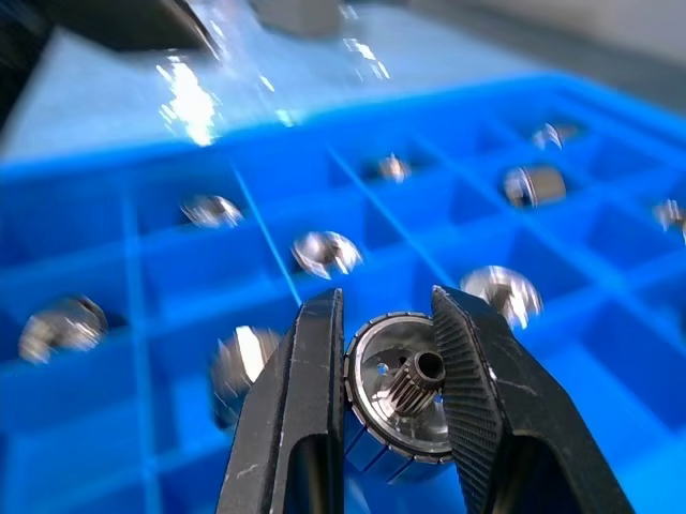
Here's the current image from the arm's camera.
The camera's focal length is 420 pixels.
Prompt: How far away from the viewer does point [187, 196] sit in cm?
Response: 22.0

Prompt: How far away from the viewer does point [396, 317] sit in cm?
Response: 10.5

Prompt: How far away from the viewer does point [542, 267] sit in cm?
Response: 18.2

